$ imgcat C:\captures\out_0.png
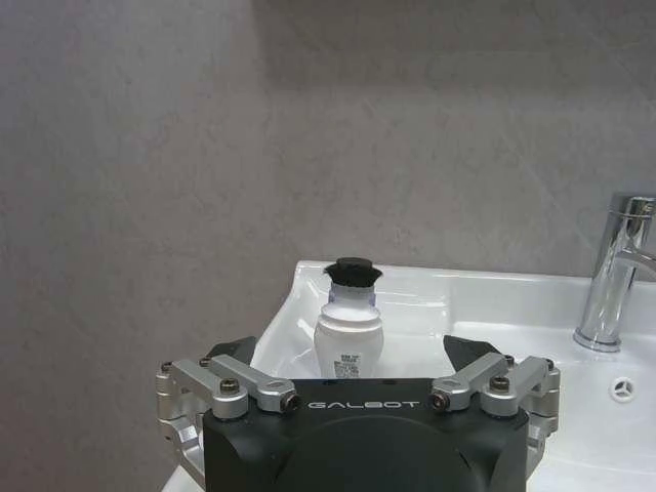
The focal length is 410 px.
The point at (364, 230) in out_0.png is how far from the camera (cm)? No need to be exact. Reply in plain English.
The camera is 57cm from the point at (364, 230) in out_0.png.
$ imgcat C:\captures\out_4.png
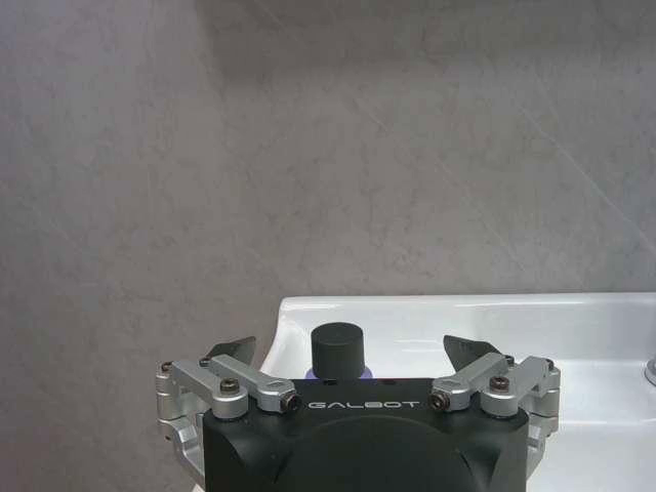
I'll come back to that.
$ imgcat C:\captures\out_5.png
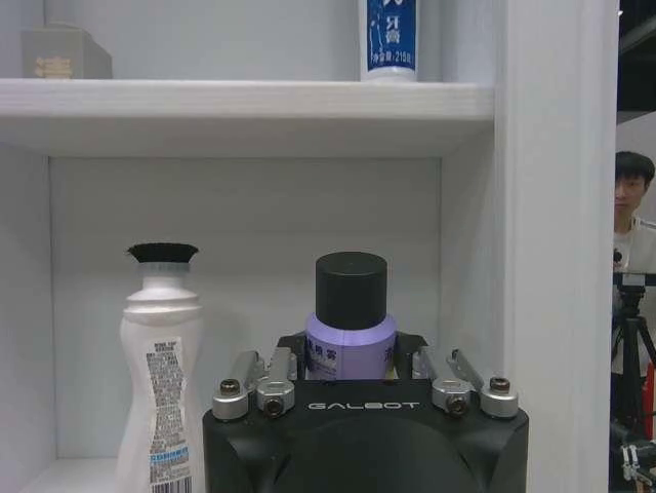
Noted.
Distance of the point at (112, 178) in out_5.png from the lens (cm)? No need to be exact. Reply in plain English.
27cm.
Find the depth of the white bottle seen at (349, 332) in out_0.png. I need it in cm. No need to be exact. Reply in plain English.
35cm.
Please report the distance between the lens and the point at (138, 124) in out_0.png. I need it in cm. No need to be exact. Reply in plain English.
It's about 57cm away.
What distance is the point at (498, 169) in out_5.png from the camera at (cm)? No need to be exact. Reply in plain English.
Roughly 18cm.
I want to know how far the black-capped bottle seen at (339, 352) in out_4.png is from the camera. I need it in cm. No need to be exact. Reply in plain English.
The depth is 25cm.
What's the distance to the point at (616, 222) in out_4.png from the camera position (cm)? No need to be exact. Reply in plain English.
The depth is 41cm.
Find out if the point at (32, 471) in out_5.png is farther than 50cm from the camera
no
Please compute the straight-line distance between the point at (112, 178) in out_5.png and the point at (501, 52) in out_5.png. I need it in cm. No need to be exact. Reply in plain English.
Best guess: 24cm.
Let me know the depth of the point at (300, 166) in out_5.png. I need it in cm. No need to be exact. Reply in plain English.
It's roughly 27cm from the lens.
